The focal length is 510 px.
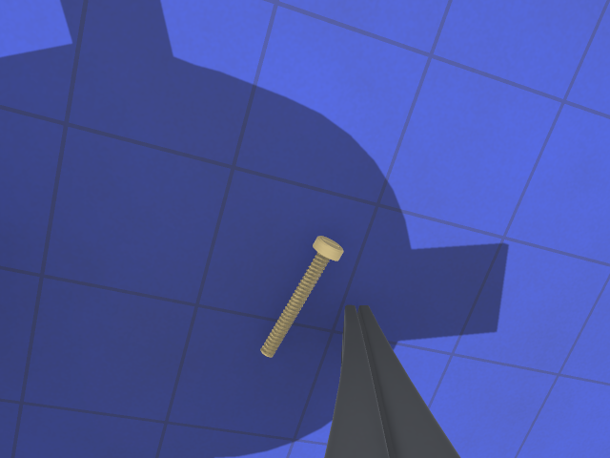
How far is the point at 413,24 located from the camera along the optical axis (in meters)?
0.09

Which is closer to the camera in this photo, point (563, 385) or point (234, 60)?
point (234, 60)

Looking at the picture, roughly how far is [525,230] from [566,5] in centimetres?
4.3

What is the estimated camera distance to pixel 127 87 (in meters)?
0.09

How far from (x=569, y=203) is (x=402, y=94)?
4.3 centimetres

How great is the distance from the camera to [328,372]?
11.0 centimetres

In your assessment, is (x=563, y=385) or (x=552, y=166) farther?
(x=563, y=385)

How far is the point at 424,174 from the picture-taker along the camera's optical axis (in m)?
0.10

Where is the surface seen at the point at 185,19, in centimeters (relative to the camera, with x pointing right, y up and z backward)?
(-1.9, 3.4, -8.3)

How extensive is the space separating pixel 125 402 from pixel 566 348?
0.322ft

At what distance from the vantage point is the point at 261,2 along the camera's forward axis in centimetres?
8.3

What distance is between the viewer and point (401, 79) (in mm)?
91

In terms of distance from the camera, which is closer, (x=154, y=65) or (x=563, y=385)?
(x=154, y=65)

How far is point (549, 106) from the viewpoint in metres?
0.10

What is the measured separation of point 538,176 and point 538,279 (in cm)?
2.3

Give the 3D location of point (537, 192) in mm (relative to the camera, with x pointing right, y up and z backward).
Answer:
(47, 7, -103)

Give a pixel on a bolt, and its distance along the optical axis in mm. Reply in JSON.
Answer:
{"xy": [302, 292], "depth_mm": 98}

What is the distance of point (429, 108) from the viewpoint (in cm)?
9.4
